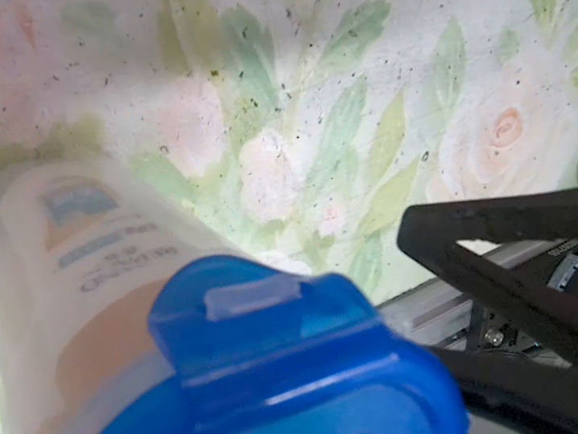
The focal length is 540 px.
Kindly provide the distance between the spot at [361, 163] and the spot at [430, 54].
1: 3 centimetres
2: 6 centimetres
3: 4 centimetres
2
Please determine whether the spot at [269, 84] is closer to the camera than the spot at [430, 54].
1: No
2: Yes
2
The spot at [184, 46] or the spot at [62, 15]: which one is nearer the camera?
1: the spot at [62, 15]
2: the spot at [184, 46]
1
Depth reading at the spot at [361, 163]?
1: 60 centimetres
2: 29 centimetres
2
